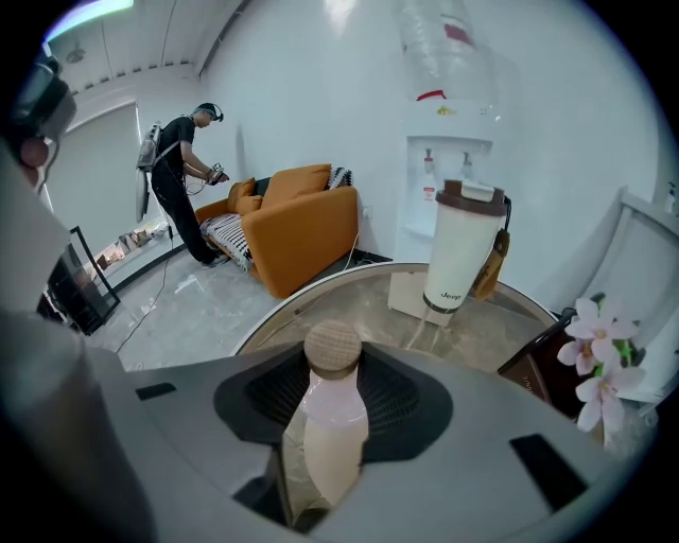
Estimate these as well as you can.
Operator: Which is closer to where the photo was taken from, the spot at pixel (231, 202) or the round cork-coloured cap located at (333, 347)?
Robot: round cork-coloured cap located at (333, 347)
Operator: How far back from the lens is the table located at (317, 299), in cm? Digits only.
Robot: 31.6
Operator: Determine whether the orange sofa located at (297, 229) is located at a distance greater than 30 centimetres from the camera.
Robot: yes
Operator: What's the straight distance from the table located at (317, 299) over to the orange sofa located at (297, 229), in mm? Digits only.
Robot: 435
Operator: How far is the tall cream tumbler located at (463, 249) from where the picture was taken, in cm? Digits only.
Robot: 16.0
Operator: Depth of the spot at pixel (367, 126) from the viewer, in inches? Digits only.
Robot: 26.0
